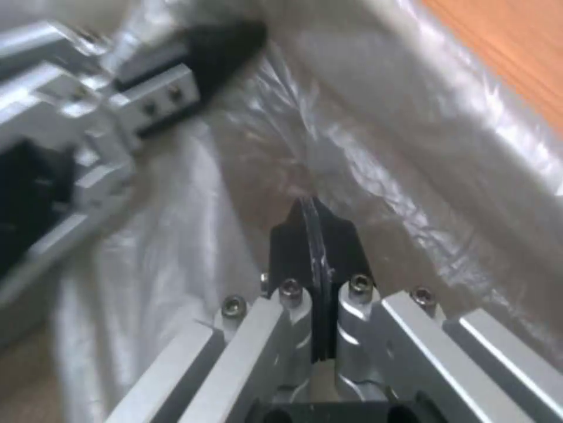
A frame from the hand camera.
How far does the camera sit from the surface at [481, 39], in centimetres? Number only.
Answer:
27.5
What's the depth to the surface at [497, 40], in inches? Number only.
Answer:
10.9
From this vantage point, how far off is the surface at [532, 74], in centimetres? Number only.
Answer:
25.6
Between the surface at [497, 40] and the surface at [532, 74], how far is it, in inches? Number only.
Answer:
1.6
